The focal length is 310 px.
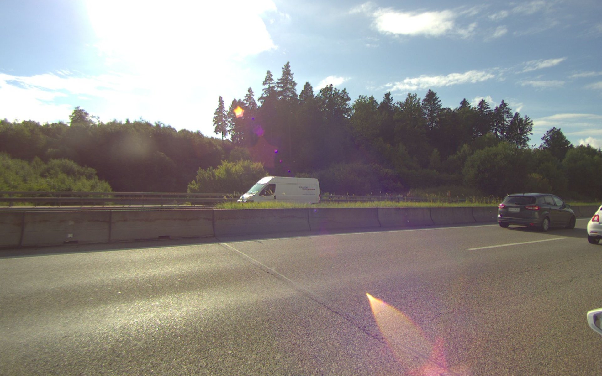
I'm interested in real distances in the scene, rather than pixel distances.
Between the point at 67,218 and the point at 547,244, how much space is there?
45.1ft

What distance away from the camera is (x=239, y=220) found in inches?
400

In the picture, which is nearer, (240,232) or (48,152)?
(240,232)

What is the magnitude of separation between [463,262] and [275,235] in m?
5.51

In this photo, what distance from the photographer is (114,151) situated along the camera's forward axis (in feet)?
261

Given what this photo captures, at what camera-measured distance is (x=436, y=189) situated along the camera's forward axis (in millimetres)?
58267

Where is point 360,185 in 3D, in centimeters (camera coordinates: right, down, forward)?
(1023, -74, 5517)

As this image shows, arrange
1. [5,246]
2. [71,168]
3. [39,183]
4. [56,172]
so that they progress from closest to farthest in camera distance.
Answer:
[5,246] → [39,183] → [56,172] → [71,168]

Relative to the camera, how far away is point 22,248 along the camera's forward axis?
7.25 meters

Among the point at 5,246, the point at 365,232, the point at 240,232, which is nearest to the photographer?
the point at 5,246

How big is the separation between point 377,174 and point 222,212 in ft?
173

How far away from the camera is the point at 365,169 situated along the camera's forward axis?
61191mm

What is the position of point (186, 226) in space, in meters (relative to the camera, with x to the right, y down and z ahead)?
(-3.54, 1.06, 9.33)

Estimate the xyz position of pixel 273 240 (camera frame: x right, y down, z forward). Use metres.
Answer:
(-0.87, 1.42, 9.01)

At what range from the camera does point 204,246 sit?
8252 millimetres

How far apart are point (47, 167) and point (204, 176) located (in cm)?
5200

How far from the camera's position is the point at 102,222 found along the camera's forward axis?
8.23 meters

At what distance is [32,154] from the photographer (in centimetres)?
7852

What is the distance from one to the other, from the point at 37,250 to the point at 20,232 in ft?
2.46

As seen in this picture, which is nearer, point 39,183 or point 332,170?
point 39,183

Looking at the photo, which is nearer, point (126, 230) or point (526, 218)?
point (126, 230)

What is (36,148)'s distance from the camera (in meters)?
79.8

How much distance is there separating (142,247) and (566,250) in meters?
11.9
